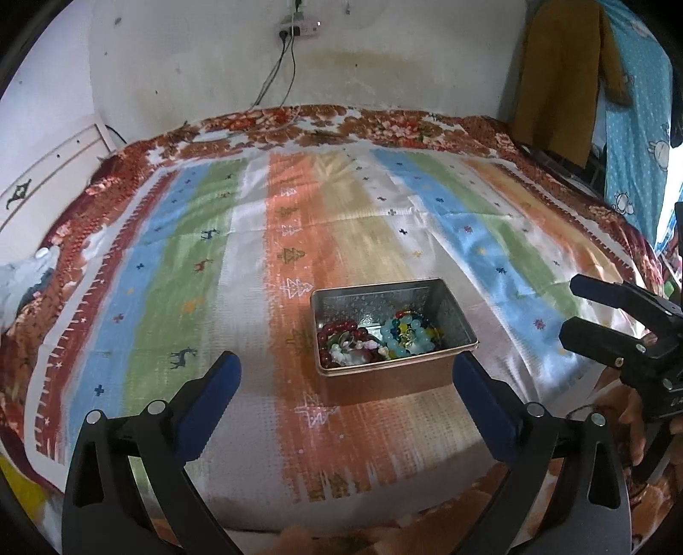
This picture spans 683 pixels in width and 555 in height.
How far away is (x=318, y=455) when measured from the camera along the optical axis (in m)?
0.19

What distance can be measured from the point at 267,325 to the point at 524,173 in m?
1.08

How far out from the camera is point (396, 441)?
19.8cm

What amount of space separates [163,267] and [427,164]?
730 mm

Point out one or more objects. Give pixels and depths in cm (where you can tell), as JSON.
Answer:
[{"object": "striped cloth", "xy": [170, 278], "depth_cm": 32.8}, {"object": "metal tin", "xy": [386, 294], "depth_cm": 26.5}, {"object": "red bead bracelet", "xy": [337, 331]}]

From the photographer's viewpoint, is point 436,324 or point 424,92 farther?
point 424,92

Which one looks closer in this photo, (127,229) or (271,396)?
(271,396)

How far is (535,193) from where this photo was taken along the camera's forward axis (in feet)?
2.24

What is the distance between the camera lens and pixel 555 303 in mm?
335

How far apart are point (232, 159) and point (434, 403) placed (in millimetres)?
767

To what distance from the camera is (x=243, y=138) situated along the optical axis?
77.7 centimetres

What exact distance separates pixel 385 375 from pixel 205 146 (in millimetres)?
934

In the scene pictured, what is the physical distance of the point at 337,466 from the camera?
0.18 meters

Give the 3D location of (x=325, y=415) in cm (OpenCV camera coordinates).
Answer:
(-1.8, 12.2, 21.7)

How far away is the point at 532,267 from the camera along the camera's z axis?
402mm

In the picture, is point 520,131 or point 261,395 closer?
point 261,395

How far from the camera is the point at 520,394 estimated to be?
0.23m

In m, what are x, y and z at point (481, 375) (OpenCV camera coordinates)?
(0.051, 0.035, 0.085)
